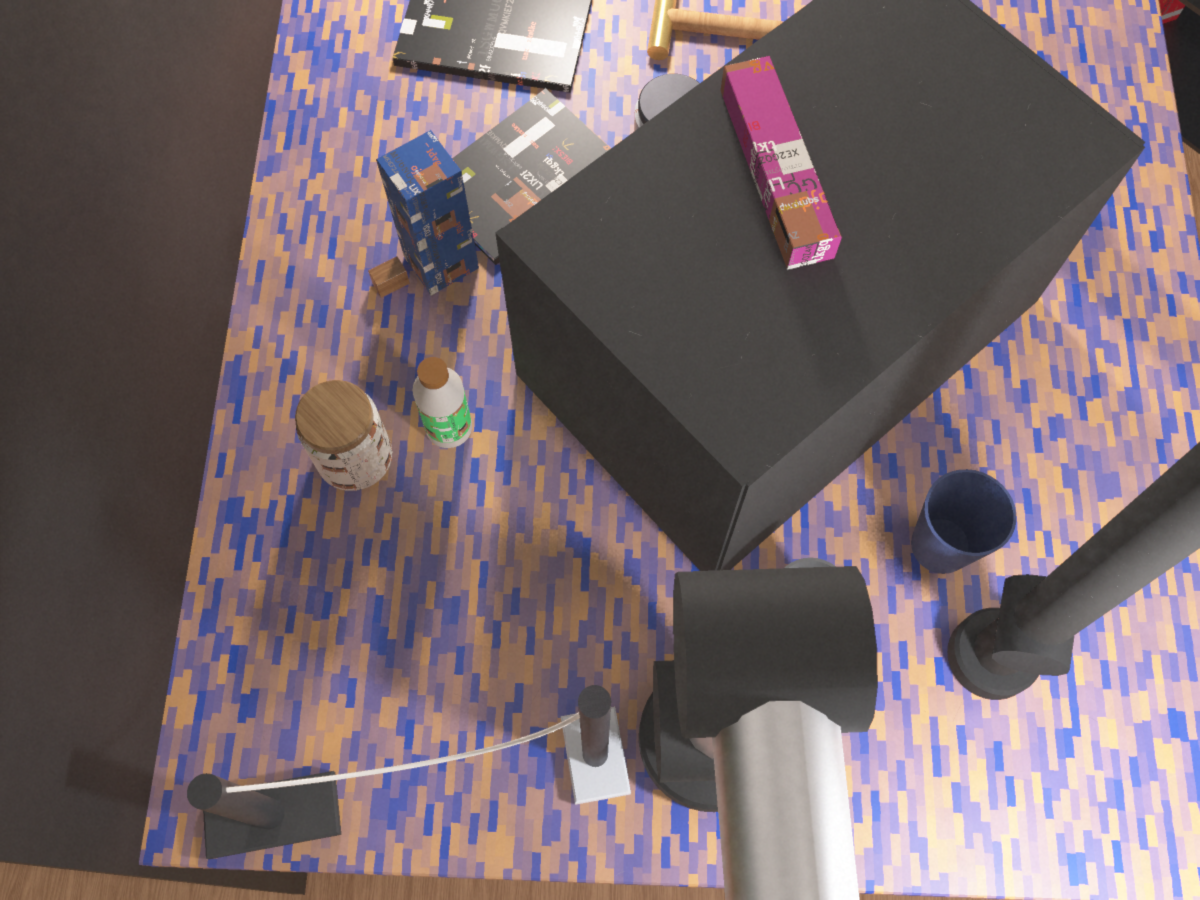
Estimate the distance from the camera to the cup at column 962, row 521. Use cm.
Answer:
~128 centimetres.
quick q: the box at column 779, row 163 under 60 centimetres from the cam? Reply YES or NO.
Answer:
NO.
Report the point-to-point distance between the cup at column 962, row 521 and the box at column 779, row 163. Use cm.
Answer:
~45 centimetres.
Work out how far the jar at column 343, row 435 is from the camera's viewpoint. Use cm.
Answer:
~121 centimetres.
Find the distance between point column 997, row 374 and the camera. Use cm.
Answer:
~136 centimetres.
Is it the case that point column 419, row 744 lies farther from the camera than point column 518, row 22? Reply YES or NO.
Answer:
NO.
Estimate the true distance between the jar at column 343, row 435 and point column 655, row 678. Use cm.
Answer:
~39 centimetres.
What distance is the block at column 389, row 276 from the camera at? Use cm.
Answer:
~137 centimetres.
